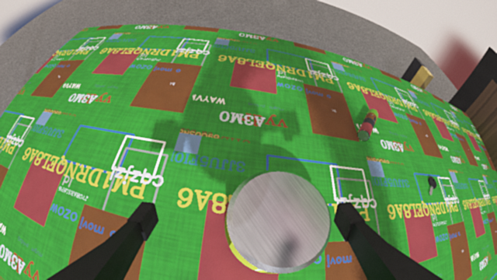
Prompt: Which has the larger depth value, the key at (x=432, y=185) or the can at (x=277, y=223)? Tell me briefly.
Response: The key lies farther out.

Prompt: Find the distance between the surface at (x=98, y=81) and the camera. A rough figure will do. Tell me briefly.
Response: 25 cm.

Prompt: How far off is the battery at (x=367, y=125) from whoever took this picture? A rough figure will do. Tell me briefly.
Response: The camera is 25 cm from the battery at (x=367, y=125).

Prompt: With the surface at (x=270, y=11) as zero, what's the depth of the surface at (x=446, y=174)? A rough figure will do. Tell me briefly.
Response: That's about -207 cm.

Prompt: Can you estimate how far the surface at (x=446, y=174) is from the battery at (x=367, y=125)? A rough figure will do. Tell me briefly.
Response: roughly 22 cm

